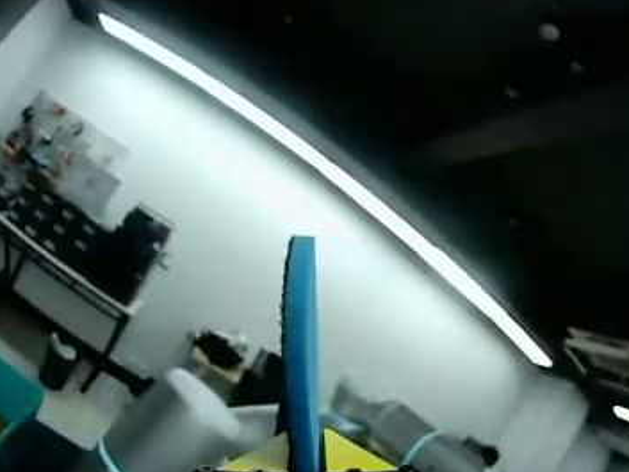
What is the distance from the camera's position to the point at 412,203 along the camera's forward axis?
10.881ft

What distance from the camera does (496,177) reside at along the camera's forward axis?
3.054m

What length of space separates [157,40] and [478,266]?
354.4 centimetres

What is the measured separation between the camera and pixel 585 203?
2.450m

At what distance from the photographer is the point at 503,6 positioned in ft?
5.254

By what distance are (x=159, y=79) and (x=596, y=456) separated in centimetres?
894.6

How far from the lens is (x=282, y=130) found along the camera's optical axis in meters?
2.889

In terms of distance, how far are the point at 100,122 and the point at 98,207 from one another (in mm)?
927

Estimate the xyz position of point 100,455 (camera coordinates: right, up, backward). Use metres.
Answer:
(-0.196, -0.190, -0.257)

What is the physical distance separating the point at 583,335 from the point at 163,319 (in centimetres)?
384.3

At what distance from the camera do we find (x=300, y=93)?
118.47 inches

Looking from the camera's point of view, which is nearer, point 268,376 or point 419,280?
point 268,376

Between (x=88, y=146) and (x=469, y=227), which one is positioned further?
(x=469, y=227)

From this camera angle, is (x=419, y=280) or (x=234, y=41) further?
(x=419, y=280)

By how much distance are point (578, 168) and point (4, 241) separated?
4374 millimetres

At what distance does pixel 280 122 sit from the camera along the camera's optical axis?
2802 mm

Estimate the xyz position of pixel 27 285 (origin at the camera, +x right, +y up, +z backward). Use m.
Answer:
(-2.470, -0.331, -2.537)

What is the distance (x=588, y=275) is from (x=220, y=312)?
358.7 centimetres

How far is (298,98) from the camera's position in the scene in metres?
3.006

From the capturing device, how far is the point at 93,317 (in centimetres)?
271.5

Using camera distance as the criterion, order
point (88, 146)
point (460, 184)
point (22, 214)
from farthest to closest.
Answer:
point (460, 184), point (88, 146), point (22, 214)

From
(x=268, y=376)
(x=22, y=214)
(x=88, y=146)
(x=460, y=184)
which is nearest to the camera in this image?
(x=268, y=376)

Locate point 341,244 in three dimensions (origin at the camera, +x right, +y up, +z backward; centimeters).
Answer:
(24.3, -8.0, -343.1)
